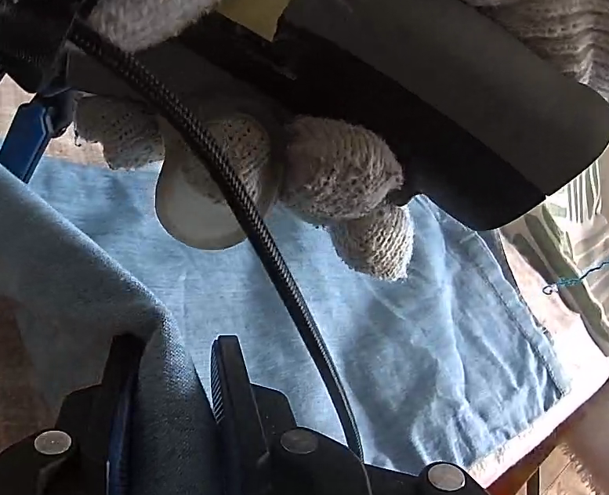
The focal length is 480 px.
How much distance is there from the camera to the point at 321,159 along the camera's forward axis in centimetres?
9.7

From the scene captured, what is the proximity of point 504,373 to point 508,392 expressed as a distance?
1.7 cm

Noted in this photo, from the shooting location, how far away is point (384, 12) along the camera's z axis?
3.34 inches

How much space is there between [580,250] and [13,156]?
1079mm

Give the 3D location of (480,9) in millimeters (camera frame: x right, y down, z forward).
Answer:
(39, -46, 85)

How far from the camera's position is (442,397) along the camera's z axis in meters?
0.284

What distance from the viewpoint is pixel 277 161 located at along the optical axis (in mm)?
100

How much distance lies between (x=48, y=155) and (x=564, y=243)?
2.354 ft

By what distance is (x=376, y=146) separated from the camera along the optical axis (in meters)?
0.098

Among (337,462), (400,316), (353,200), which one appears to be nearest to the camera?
(337,462)

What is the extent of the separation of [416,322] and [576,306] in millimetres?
454

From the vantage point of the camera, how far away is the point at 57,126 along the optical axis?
18.3 cm

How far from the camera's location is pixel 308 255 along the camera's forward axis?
12.68 inches

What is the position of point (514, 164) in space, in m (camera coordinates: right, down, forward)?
(0.046, -0.016, 0.095)

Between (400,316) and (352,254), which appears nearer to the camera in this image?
(352,254)

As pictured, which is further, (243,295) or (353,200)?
(243,295)

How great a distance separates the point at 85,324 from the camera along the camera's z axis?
0.127 m

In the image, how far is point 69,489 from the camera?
0.217ft

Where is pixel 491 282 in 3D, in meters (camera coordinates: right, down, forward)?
(0.180, 0.034, 0.434)

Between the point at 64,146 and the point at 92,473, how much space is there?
0.930 feet

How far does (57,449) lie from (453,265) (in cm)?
39.5

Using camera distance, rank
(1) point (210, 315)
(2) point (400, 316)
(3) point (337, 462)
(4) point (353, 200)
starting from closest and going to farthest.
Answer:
(3) point (337, 462) < (4) point (353, 200) < (1) point (210, 315) < (2) point (400, 316)

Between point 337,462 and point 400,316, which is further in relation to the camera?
point 400,316
